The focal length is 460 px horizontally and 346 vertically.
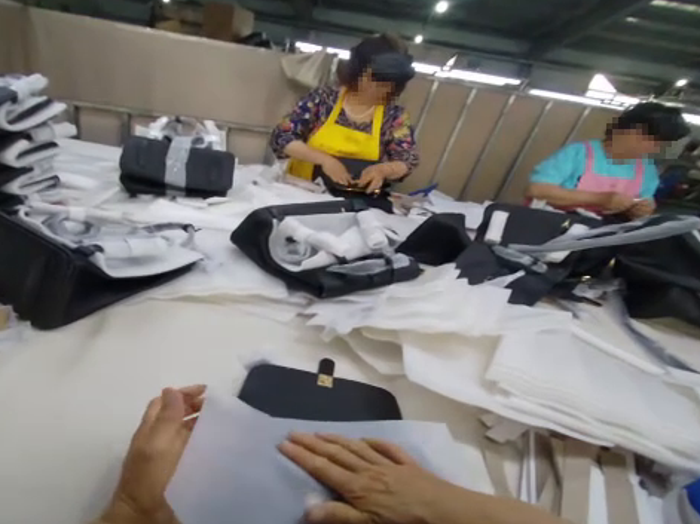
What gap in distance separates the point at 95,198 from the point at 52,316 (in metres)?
0.62

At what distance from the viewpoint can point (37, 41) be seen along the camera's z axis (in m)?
2.71

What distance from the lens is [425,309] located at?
2.058ft

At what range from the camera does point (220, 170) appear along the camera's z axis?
3.707ft

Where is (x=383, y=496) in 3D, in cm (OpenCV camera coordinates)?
(2.3, 21.7, 31.4)

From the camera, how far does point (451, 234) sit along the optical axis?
98.7cm

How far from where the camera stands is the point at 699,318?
38.33 inches

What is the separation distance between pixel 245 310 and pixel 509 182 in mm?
3154

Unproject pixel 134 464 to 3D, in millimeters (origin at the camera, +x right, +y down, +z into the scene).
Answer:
(-146, 182, 290)

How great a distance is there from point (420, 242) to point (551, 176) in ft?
4.08

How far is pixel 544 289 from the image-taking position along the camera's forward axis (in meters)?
0.98

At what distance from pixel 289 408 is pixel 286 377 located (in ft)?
0.26

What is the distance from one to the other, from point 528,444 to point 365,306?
11.28 inches

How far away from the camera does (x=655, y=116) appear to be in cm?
174.7

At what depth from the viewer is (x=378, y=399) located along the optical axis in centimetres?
55.3

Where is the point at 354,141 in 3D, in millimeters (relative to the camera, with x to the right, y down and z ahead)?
(8, -555, 1677)

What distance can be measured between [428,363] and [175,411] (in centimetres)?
33.6

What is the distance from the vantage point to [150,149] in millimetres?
1080
